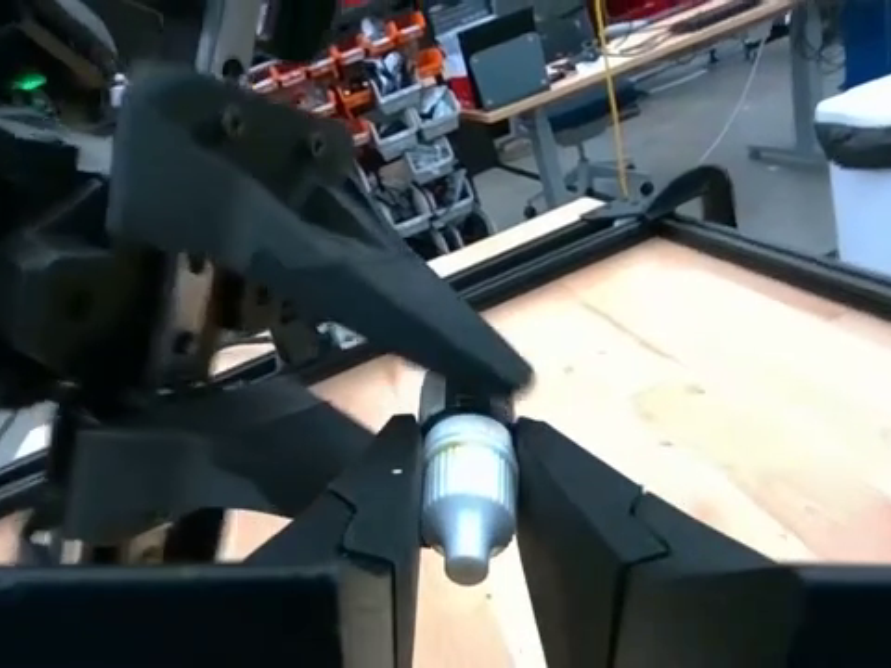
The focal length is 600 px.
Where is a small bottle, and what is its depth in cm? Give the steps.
Position in the image: (466, 487)
Edges: (467, 585), (472, 413)
Size in pixels = √((472 - 467)² + (585 - 413)²) = 172 px
Physical size ≈ 2.7 cm
Depth = focal length × physical size / size in pixels = 600 × 2.7 / 172 = 9.4 cm
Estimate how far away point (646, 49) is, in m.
2.11
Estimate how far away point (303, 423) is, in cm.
13.8
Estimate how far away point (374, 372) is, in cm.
55.5
